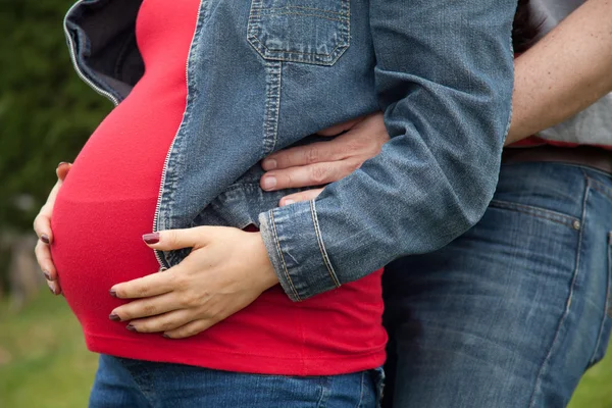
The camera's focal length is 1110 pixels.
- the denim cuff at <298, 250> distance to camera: 44.8 inches
